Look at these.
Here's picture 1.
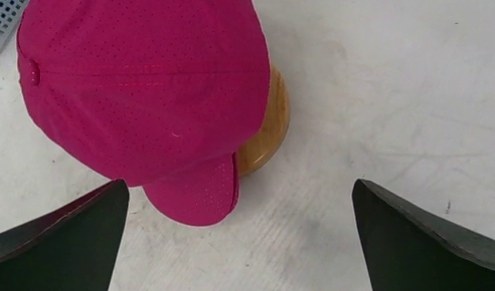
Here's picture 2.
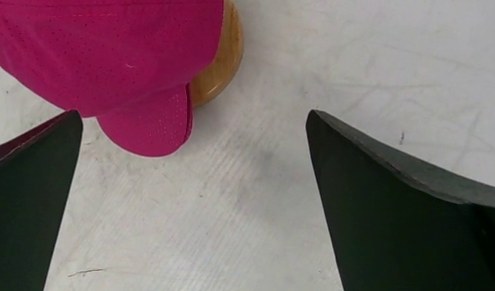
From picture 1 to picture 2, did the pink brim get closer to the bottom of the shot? no
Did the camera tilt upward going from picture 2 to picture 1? yes
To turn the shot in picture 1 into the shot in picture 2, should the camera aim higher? no
